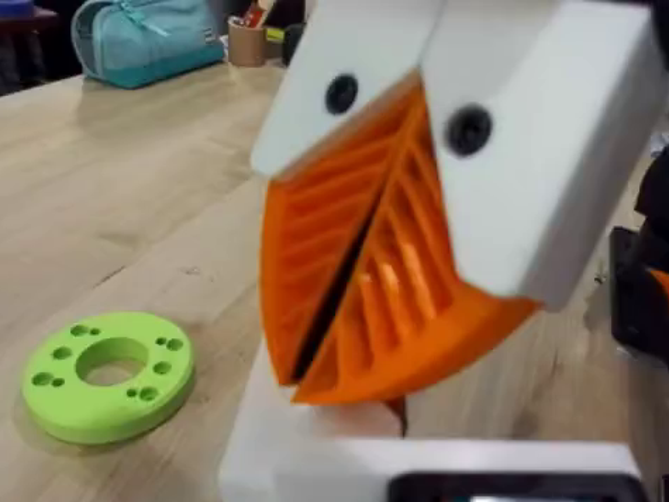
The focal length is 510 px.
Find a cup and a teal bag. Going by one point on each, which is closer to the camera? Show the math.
Cup: at (245, 41), depth ≈ 80.4 cm
Teal bag: at (142, 35), depth ≈ 66.4 cm
Comparison: 66.4 < 80.4
Closer to the camera: teal bag
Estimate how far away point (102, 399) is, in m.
0.28
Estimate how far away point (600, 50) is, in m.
0.10
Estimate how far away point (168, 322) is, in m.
0.33
